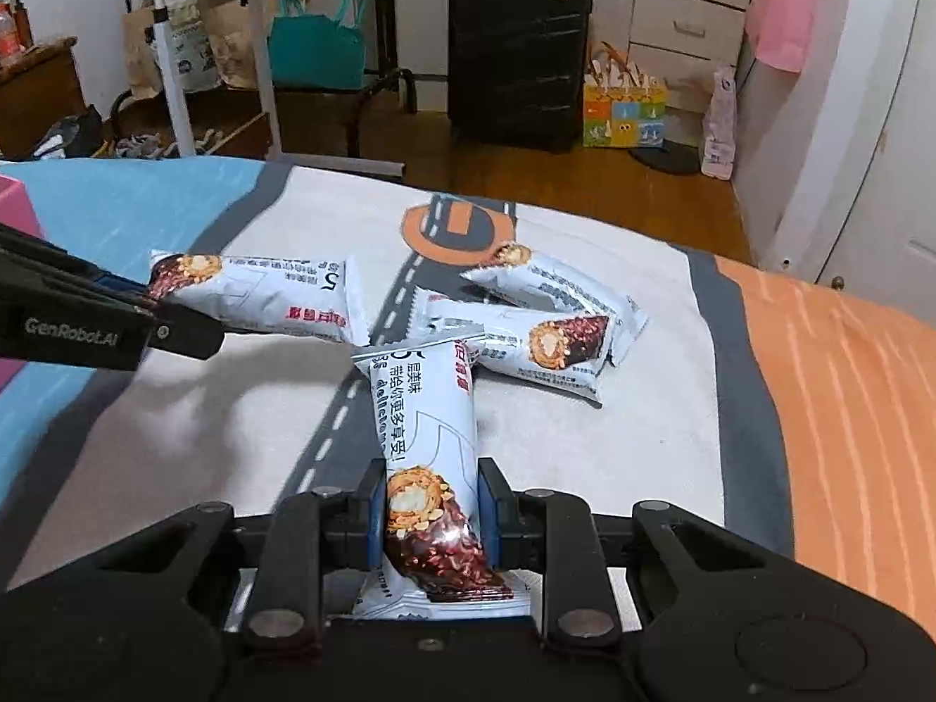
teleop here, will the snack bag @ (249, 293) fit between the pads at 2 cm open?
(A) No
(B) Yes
A
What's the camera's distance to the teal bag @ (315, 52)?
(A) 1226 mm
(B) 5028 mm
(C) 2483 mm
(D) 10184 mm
A
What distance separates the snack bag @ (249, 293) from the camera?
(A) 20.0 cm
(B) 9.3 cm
A
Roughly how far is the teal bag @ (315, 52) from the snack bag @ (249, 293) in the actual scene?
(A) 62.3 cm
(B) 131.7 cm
B
